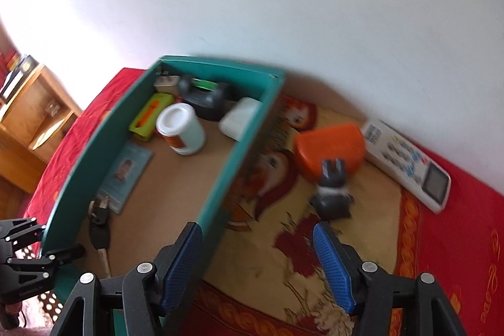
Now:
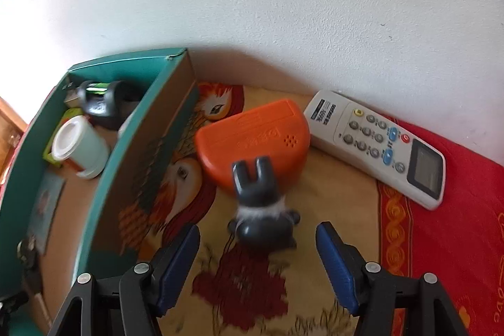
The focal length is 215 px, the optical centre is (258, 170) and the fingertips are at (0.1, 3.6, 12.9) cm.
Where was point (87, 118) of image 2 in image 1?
[190, 106]
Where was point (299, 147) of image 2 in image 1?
[359, 156]
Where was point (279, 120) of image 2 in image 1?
[349, 137]
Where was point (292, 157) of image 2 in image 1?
[355, 162]
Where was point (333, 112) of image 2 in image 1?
[378, 135]
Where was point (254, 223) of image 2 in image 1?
[330, 198]
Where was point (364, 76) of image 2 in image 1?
[402, 113]
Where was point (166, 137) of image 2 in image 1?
[263, 134]
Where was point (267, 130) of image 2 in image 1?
[341, 142]
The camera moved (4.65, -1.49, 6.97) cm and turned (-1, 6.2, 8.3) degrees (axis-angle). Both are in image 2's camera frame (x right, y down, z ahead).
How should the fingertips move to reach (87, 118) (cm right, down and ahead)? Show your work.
Same point in image 1: (190, 106)
Lens distortion: too large to triangulate
Estimated depth ≈ 17.3 cm
Right of the camera ≈ -18.7 cm
Down from the camera ≈ -5.7 cm
From the fingertips = (right, down, depth) − fingertips = (-18.7, -5.7, 17.3) − (0.1, 3.6, 12.9) = (-18.8, -9.3, 4.4) cm
Would closing now pinch that exact spot? no
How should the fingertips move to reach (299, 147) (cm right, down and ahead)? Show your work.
Same point in image 1: (359, 156)
Lens distortion: too large to triangulate
Estimated depth ≈ 12.0 cm
Right of the camera = (x − centre x) × depth ÷ focal length = (299 − 258) × 12.0 ÷ 215 = 2.3 cm
Down from the camera = (y − centre y) × depth ÷ focal length = (147 − 170) × 12.0 ÷ 215 = -1.3 cm
From the fingertips = (right, down, depth) − fingertips = (2.3, -1.3, 12.0) − (0.1, 3.6, 12.9) = (2.2, -4.9, -0.9) cm
Would closing now pinch that exact spot? no
